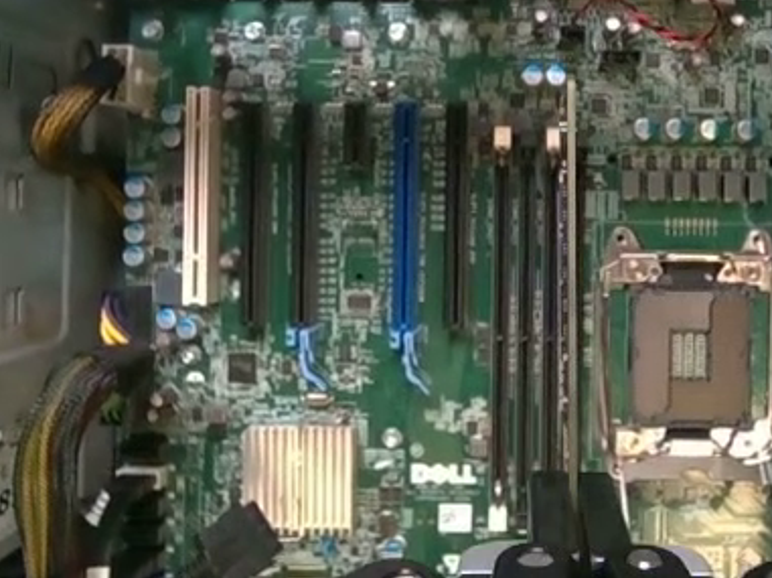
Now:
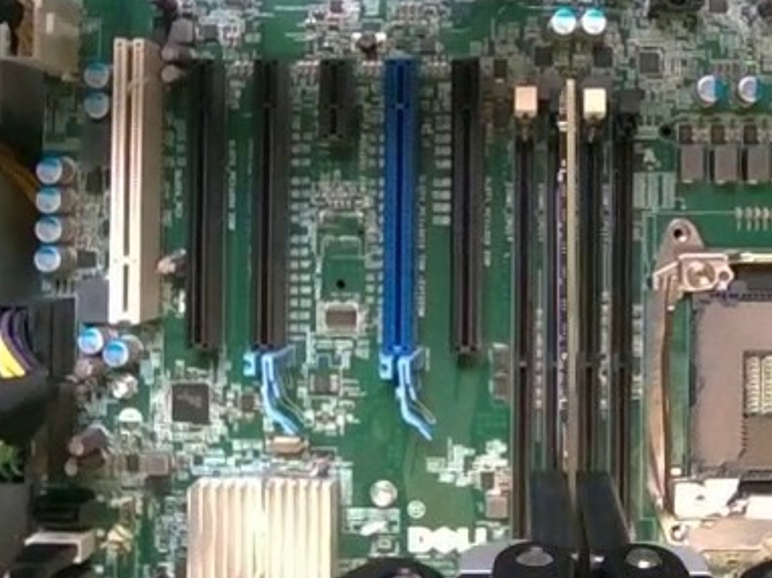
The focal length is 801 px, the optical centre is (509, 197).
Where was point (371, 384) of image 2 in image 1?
[383, 353]
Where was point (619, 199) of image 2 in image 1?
[574, 212]
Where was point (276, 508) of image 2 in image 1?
[310, 447]
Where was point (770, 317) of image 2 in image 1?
[691, 303]
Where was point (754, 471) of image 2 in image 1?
[677, 421]
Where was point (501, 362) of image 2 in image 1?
[483, 336]
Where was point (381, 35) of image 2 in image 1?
[392, 83]
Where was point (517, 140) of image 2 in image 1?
[496, 166]
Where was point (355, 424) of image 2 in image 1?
[370, 384]
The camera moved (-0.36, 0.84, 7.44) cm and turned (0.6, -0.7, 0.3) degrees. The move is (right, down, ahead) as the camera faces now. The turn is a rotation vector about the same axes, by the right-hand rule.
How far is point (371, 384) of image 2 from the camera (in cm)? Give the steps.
In image 1: (383, 353)
Lens distortion: small
Without the rotation = (383, 353) rotated by (-0.6, 0.7, -0.3) degrees = (394, 362)
Disparity in x = 394 - 371 = 23 px
Pixels from centre = 394 - 509 = -115 px
Depth = (focal length * move right - pixels from centre * move ahead) / disparity = (801 * (-0.36) - (-115) * 7.44) / 23 = (-288.36 - (-855.6)) / 23 = 567.24 / 23 = 24.7 cm
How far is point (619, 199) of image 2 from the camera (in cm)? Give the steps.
In image 1: (574, 212)
Lens distortion: small
Without the rotation = (574, 212) rotated by (-0.6, 0.7, -0.3) degrees = (584, 220)
Disparity in x = 584 - 619 = -35 px
Pixels from centre = 584 - 509 = 75 px
Depth = (focal length * move right - pixels from centre * move ahead) / disparity = (801 * (-0.36) - 75 * 7.44) / (-35) = (-288.36 - 558) / (-35) = -846.36 / (-35) = 24.2 cm
